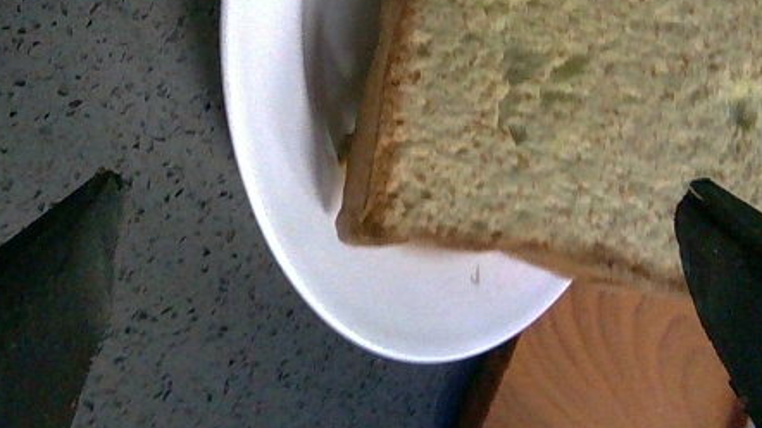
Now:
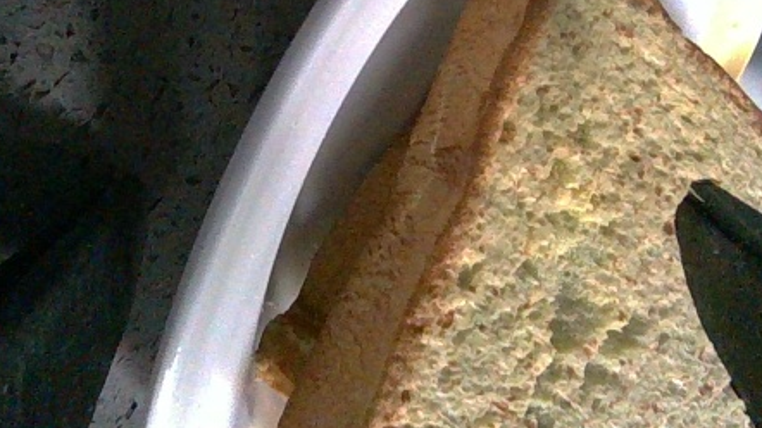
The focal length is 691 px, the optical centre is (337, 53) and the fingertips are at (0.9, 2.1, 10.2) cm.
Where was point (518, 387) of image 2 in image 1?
[485, 109]
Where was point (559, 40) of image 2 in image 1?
out of view
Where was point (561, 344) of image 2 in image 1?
[515, 80]
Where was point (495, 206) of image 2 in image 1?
[431, 3]
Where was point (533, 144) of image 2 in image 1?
out of view
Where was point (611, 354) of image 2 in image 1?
[561, 80]
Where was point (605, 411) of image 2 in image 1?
[568, 117]
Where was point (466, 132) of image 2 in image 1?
out of view
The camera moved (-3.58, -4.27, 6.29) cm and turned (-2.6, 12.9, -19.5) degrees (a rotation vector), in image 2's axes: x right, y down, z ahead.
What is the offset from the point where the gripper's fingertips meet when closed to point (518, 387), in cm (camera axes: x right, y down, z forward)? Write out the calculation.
In image 1: (485, 109)
Lens distortion: small
With the camera's turn undone = (485, 109) rotated by (2.6, -12.9, 19.5) degrees = (309, 96)
Shift in y = 96 - 387 = -291 px
Pixels from centre = 96 - 53 = 43 px
Depth = (focal length × move down - pixels from centre × move ahead) / shift = (691 × (-4.27) - 43 × 6.29) / (-291) = (-2950.57 - 270.47) / (-291) = -3221.04 / (-291) = 11.1 cm
Right of the camera = (x - centre x) × depth / focal length = (518 - 337) × 11.1 / 691 = 2.9 cm
Down from the camera = (y - centre y) × depth / focal length = (387 - 53) × 11.1 / 691 = 5.4 cm
From the fingertips = (right, down, depth) - fingertips = (2.9, 5.4, 11.1) - (0.9, 2.1, 10.2) = (2.0, 3.3, 0.9) cm
Would closing now pinch that exact spot? no
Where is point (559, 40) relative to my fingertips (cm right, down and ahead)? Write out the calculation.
In image 1: out of view, so can't triangulate
Depth ≈ 11.9 cm
Right of the camera = (x - centre x) × depth / focal length = (559 - 337) × 11.9 / 691 = 3.8 cm
Down from the camera = (y - centre y) × depth / focal length = (40 - 53) × 11.9 / 691 = -0.2 cm
From the fingertips = (right, down, depth) - fingertips = (3.8, -0.2, 11.9) - (0.9, 2.1, 10.2) = (2.9, -2.3, 1.7) cm
Would closing now pinch that exact spot? no
